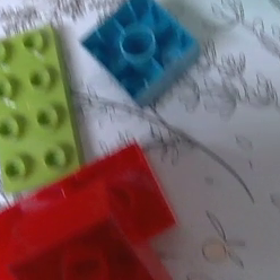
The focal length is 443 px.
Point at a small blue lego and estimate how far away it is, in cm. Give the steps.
Position in the image: (141, 43)
Edges: (112, 76), (175, 18)
Span in the image = sqrt((175 - 112)**2 + (76 - 18)**2) = 86 px
True span ~ 3.1 cm
Depth = focal length * true span / span in the image = 443 * 3.1 / 86 = 16.0 cm
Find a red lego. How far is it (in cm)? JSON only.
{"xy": [93, 265], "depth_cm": 12.0}
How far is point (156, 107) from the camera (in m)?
0.18
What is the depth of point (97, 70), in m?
0.18
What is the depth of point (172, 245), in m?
0.17
